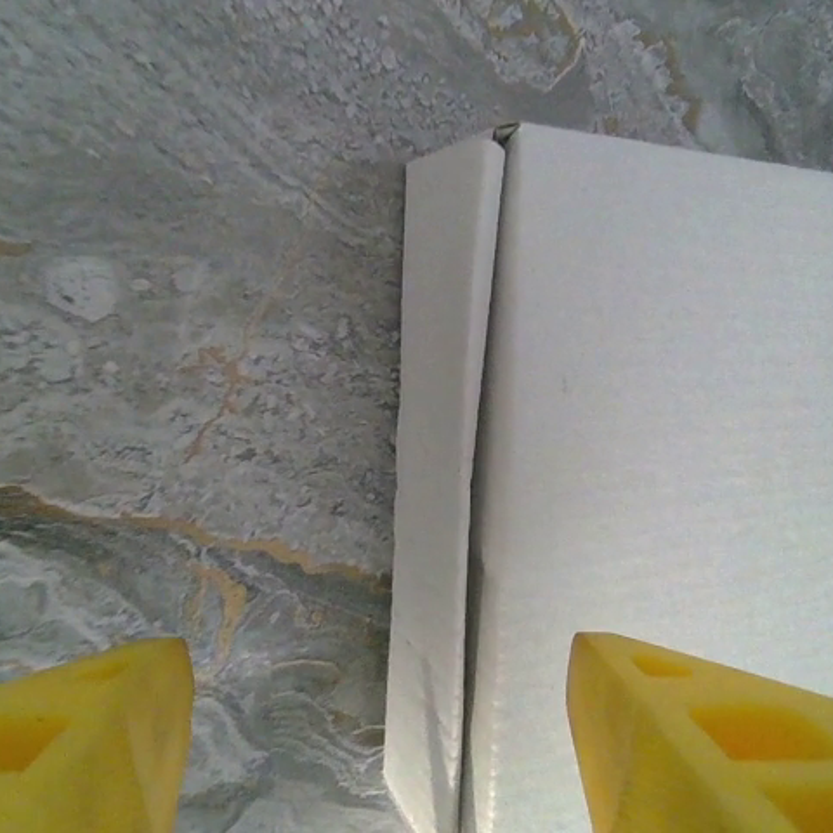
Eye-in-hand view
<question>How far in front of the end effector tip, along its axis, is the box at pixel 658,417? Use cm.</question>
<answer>Around 3.9cm to go.</answer>
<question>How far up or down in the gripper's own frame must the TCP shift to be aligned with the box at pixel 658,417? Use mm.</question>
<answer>It's 21mm up in the gripper's frame.</answer>
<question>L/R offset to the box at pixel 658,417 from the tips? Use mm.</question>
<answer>I'd say 49mm to the right.</answer>
